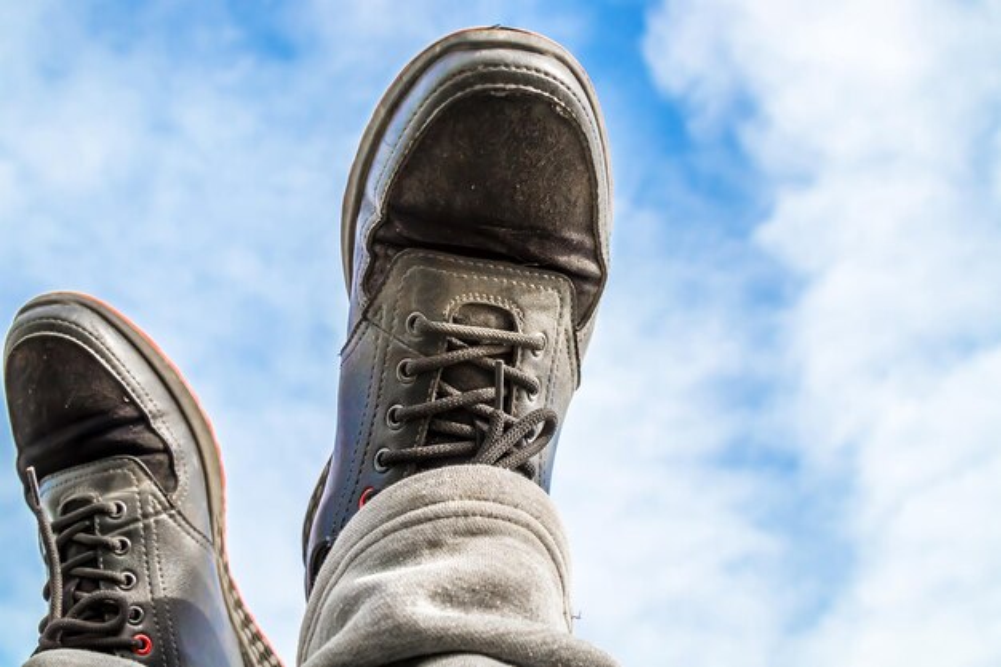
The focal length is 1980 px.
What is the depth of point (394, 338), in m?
0.780
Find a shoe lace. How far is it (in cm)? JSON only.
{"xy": [80, 578], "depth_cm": 86.4}
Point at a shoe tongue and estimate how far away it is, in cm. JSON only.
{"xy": [470, 370], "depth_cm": 76.2}
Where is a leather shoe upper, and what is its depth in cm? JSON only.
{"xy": [467, 269], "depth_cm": 78.0}
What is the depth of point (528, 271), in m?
0.786
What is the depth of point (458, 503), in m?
0.645
